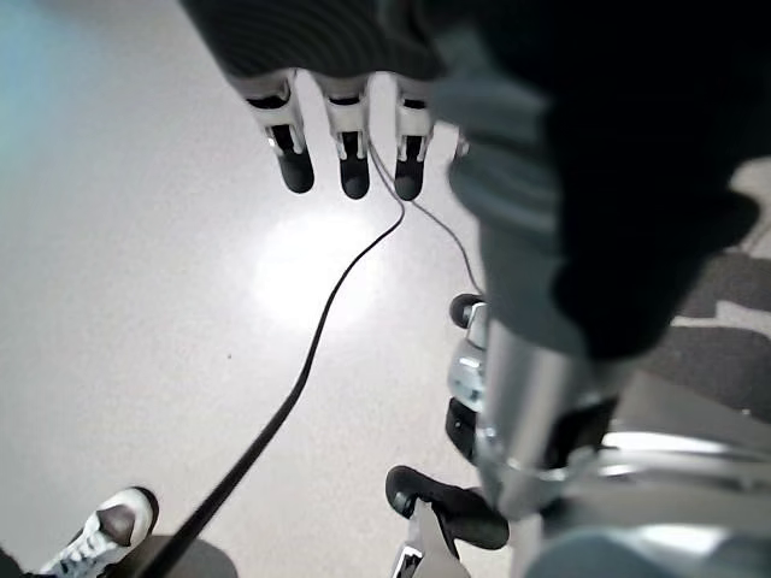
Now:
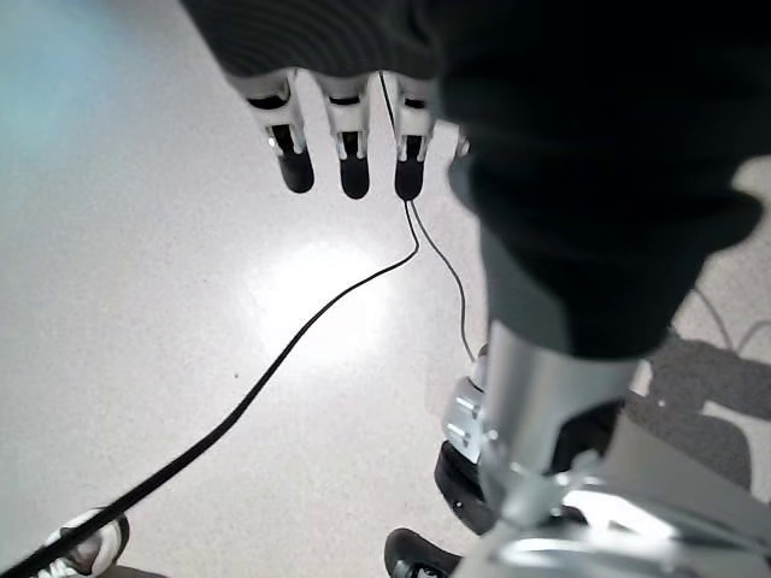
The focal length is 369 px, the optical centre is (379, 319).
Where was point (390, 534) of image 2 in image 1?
[389, 472]
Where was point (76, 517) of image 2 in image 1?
[108, 499]
